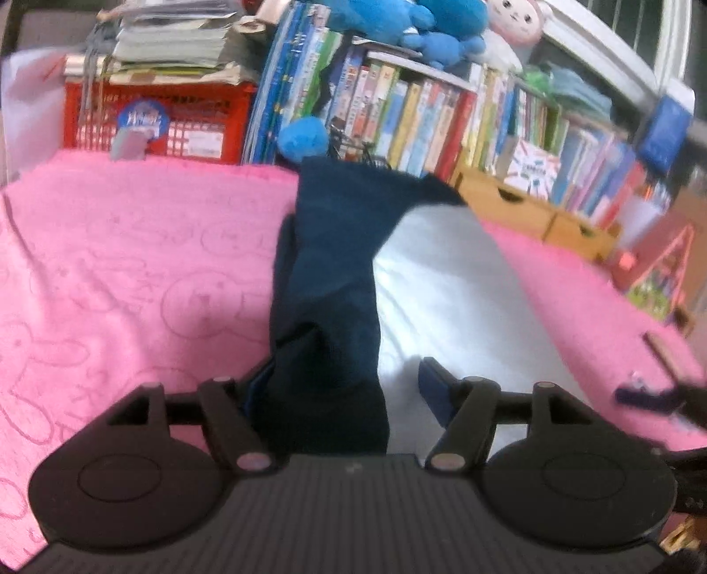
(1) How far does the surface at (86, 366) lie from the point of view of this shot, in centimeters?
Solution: 14.1cm.
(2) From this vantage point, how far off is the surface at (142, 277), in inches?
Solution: 8.5in.
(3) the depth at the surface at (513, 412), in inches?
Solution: 3.3in.
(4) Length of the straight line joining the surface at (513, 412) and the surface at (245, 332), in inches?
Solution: 6.6in.
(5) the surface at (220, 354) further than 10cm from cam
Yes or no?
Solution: Yes.
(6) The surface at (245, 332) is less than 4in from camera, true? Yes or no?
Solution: No.
